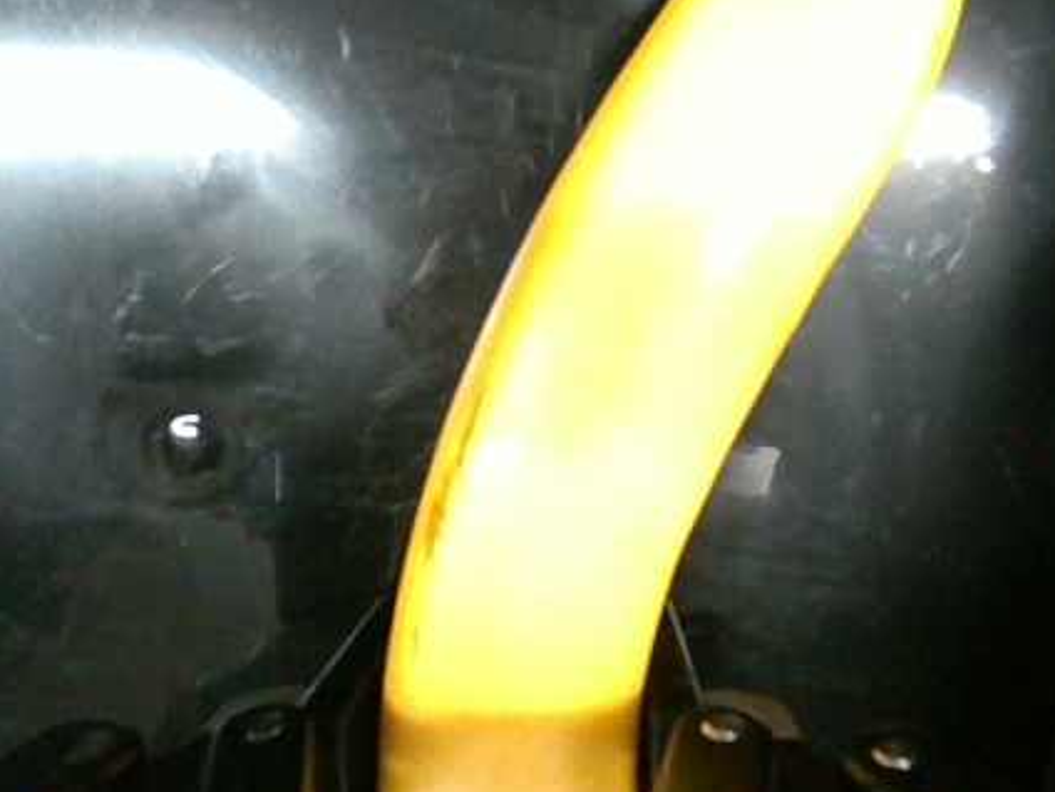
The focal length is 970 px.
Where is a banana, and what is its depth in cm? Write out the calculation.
Pixel: (649, 383)
Edges: (489, 312), (750, 414)
Size in the image = √((750 − 489)² + (414 − 312)²) = 280 px
Actual size ≈ 3.5 cm
Depth = focal length × actual size ÷ size in the image = 970 × 3.5 ÷ 280 = 12.1 cm
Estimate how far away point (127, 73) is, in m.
0.146
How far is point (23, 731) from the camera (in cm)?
15.8
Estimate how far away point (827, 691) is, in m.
0.157
